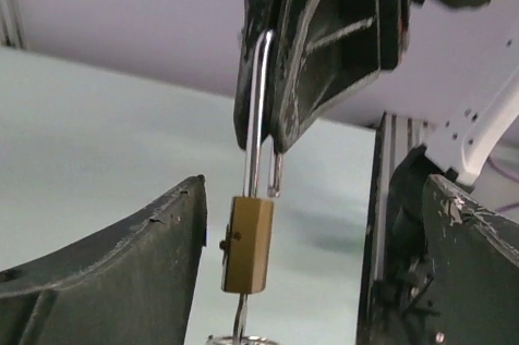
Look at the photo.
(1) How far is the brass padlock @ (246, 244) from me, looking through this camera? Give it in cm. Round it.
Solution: ~13 cm
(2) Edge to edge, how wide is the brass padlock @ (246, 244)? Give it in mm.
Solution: ~12 mm
